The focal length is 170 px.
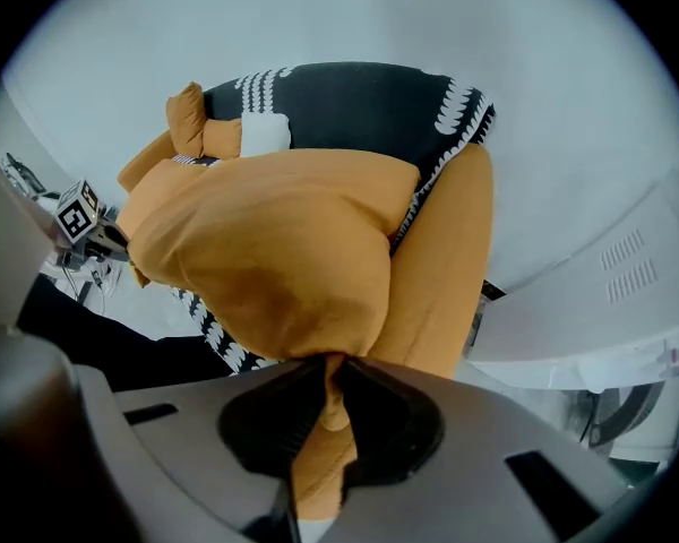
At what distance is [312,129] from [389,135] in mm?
224

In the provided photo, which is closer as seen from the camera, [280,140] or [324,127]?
[324,127]

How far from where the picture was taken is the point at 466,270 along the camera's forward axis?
152 mm

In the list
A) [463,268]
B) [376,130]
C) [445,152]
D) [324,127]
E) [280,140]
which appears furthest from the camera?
[280,140]

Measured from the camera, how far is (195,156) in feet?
1.920

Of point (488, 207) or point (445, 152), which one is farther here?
point (445, 152)

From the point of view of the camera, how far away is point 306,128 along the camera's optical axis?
15.83 inches

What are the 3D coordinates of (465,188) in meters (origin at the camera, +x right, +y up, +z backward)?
(0.187, 0.122, -0.206)

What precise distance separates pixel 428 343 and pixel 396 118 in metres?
0.426

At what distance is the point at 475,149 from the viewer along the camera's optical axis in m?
0.247

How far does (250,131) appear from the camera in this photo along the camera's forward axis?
0.430 m

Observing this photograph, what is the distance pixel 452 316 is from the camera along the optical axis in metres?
0.132

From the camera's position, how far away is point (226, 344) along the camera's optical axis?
0.923 ft

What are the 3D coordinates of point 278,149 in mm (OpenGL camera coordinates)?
(-194, 396, -466)

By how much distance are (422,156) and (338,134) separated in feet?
0.721

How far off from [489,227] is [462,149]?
0.194m

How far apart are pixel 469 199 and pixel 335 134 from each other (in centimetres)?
36.9

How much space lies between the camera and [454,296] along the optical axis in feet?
0.456

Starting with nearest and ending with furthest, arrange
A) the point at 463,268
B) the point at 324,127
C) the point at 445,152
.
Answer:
1. the point at 463,268
2. the point at 445,152
3. the point at 324,127

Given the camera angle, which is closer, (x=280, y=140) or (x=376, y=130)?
(x=376, y=130)

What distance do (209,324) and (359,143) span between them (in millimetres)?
539

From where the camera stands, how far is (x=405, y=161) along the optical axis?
0.331m

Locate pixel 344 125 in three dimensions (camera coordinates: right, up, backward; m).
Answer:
(0.015, 0.367, -0.350)
